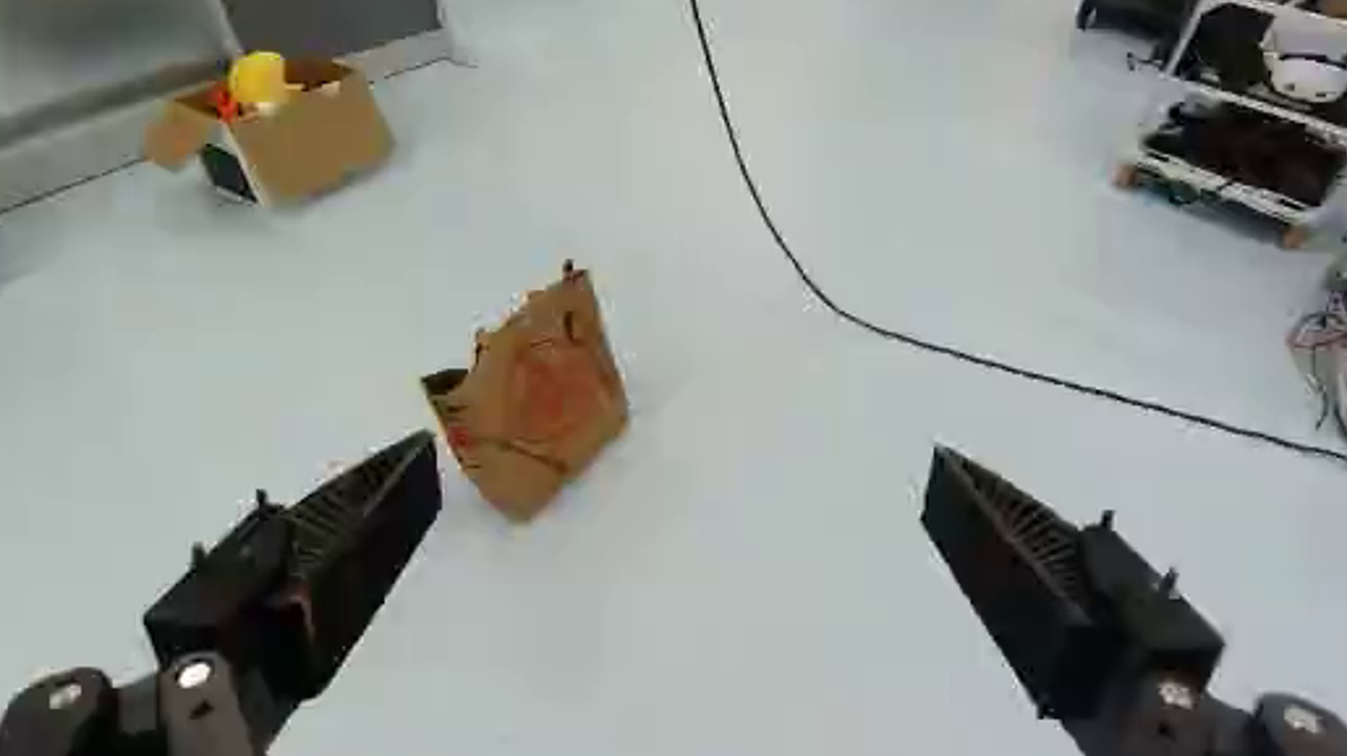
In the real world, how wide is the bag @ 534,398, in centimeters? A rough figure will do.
35 centimeters.
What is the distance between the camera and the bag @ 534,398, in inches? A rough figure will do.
45 inches.
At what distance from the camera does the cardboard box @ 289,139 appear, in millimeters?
1935 millimeters.
